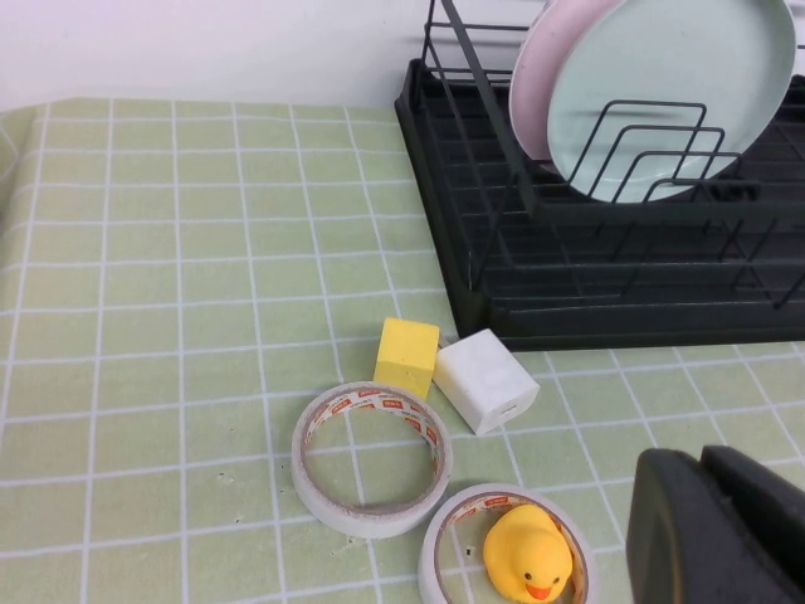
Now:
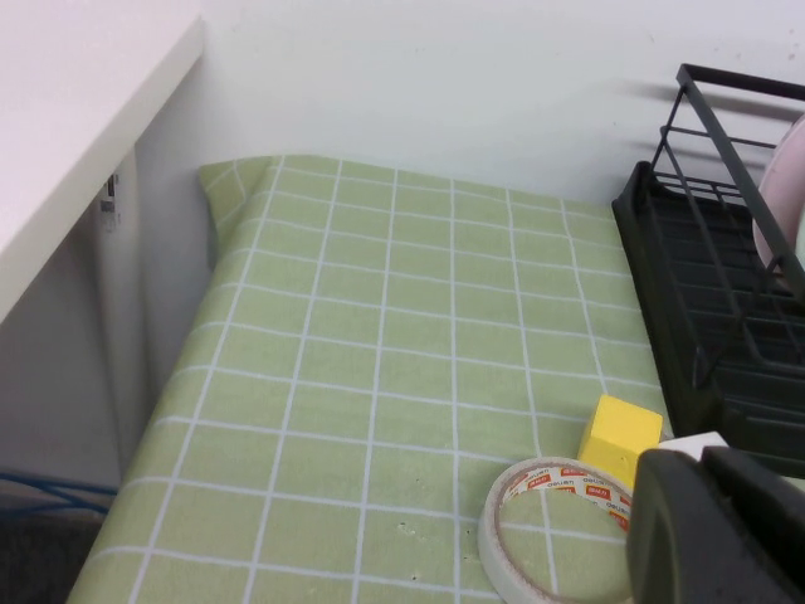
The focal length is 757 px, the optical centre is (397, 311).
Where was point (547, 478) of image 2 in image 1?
[348, 402]
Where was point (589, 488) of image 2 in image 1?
[385, 402]
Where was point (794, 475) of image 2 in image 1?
[553, 348]
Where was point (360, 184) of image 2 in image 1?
[136, 124]
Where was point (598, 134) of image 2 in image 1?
[368, 36]
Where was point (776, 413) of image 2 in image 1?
[536, 301]
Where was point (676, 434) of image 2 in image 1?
[459, 334]
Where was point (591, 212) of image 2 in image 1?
[375, 116]
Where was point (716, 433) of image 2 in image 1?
[489, 329]
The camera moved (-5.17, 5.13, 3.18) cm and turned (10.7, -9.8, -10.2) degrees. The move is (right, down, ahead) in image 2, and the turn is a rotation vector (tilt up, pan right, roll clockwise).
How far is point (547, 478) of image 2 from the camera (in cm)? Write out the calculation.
Same point in image 1: (348, 402)
Lens distortion: small
Corrected for the turn = (348, 402) rotated by (-10.7, 9.8, 10.2) degrees = (449, 551)
Parallax in x = 449 - 547 = -98 px
Pixels from centre = 449 - 397 = 52 px
Depth = (focal length * move right - pixels from centre * move ahead) / parallax = (757 * (-5.17) - 52 * 3.18) / (-98) = (-3913.69 - 165.36) / (-98) = -4079.05 / (-98) = 41.6 cm
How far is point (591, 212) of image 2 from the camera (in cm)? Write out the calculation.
Same point in image 1: (375, 116)
Lens distortion: small
Corrected for the turn = (375, 116) rotated by (-10.7, 9.8, 10.2) degrees = (526, 270)
Parallax in x = 526 - 591 = -65 px
Pixels from centre = 526 - 397 = 129 px
Depth = (focal length * move right - pixels from centre * move ahead) / parallax = (757 * (-5.17) - 129 * 3.18) / (-65) = (-3913.69 - 410.22) / (-65) = -4323.91 / (-65) = 66.5 cm
